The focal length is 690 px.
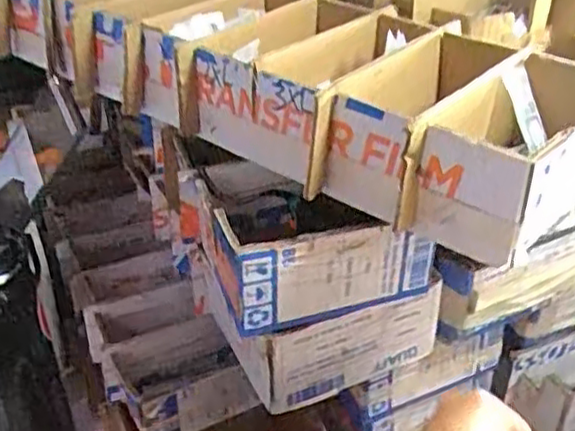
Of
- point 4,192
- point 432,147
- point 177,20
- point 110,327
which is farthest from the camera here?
point 4,192

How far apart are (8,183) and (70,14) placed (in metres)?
0.267

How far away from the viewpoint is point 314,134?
1.474ft

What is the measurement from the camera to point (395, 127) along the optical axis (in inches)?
17.19

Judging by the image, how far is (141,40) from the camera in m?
0.580

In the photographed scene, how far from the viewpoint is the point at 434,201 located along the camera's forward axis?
1.428 ft

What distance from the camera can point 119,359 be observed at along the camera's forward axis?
636 mm

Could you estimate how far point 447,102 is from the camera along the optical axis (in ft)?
1.442

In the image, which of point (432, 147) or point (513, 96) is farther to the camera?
point (513, 96)

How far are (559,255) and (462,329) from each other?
107 millimetres

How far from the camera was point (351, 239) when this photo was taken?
475mm

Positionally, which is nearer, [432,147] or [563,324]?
[432,147]

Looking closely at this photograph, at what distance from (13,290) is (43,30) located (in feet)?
0.736

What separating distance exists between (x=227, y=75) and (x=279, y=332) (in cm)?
19.3

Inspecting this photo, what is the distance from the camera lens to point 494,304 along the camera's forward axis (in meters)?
0.597

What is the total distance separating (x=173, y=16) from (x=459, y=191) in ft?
1.005

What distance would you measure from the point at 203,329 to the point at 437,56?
0.332 metres

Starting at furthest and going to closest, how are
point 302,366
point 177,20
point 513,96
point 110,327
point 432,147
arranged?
1. point 110,327
2. point 177,20
3. point 302,366
4. point 513,96
5. point 432,147

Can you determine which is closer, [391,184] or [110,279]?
[391,184]

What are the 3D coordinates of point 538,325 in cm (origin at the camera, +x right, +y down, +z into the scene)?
(26.0, 11.4, 70.3)

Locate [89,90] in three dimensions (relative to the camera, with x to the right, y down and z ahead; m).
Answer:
(-0.193, -0.122, 0.693)

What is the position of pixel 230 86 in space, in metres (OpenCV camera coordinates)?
(-0.042, -0.097, 0.526)

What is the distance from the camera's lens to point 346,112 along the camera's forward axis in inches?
18.24
